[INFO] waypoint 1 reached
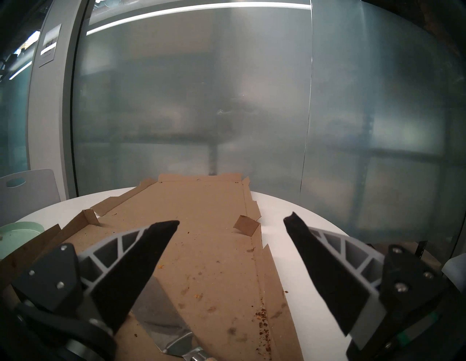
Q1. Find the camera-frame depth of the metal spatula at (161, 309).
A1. Approximately 20.7 centimeters.

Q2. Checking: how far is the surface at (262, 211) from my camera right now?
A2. Approximately 55.1 centimeters.

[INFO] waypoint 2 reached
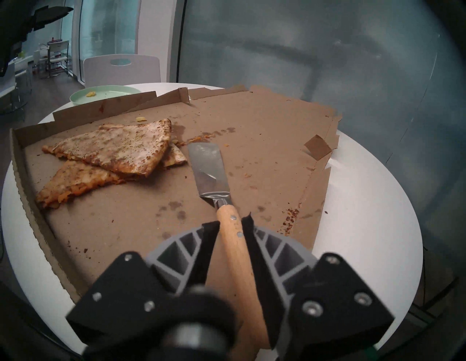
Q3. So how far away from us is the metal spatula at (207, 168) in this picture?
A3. Approximately 26.6 centimeters.

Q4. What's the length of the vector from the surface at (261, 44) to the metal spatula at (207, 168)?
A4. Approximately 85.2 centimeters.

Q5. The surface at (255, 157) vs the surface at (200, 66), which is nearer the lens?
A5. The surface at (255, 157).

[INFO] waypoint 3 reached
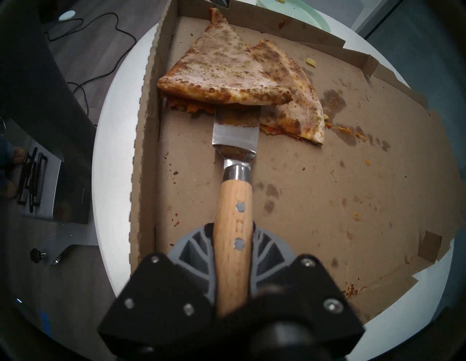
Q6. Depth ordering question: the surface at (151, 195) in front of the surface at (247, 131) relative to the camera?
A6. Yes.

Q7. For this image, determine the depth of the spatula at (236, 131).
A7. Approximately 16.0 centimeters.

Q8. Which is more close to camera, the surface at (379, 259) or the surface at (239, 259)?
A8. The surface at (239, 259).

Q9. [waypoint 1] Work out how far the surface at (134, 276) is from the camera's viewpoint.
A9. Approximately 7.2 centimeters.

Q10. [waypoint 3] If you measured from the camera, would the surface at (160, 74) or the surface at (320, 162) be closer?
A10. The surface at (160, 74).

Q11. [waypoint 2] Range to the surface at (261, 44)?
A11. Approximately 80.2 centimeters.

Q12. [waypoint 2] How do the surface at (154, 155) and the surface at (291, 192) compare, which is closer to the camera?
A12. The surface at (154, 155).

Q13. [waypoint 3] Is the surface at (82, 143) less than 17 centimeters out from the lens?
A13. No.

